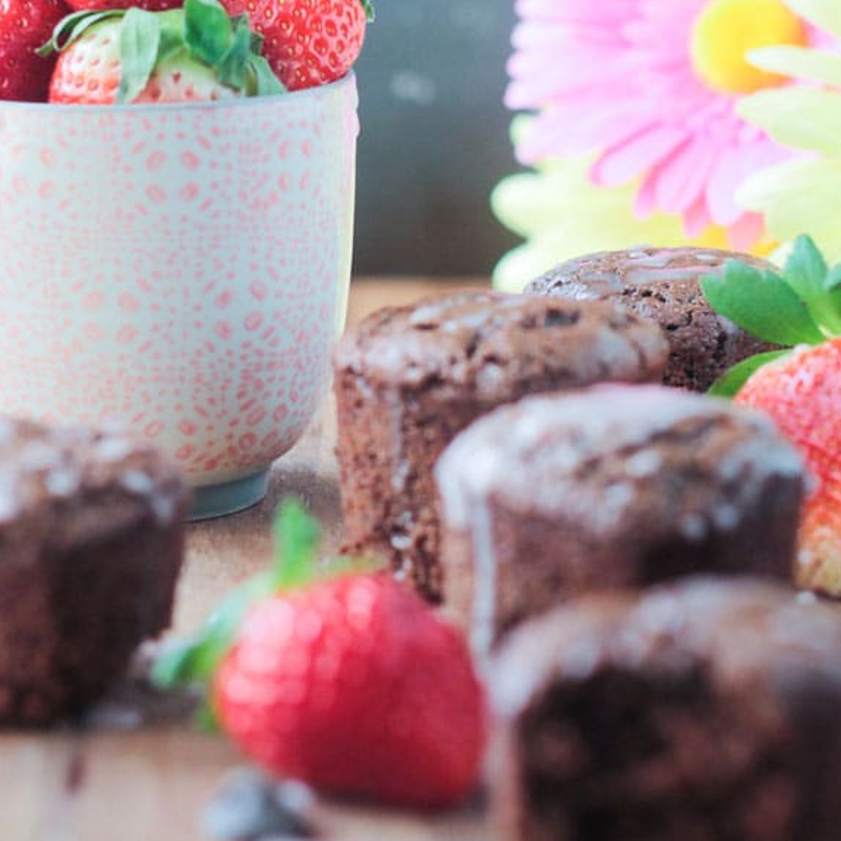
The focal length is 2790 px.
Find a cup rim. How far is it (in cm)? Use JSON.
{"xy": [134, 107], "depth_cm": 52.0}
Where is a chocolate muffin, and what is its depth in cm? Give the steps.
Pixel: (611, 500)
Endpoints: (444, 531), (802, 466)
Size in the image = √((802 - 444)² + (531 - 466)²) = 364 px
Physical size ≈ 5.9 cm
Depth = focal length · physical size / size in the image = 2790 · 5.9 / 364 = 45.2 cm
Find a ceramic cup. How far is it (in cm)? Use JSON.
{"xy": [145, 267], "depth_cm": 53.1}
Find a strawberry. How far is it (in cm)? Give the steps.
Pixel: (340, 679)
Endpoints: (220, 607), (479, 764)
Size in the image = √((479 - 220)² + (764 - 607)²) = 303 px
Physical size ≈ 4.7 cm
Depth = focal length · physical size / size in the image = 2790 · 4.7 / 303 = 43.3 cm
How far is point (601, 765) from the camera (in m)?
0.404
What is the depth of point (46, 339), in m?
0.535
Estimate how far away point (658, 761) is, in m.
0.402
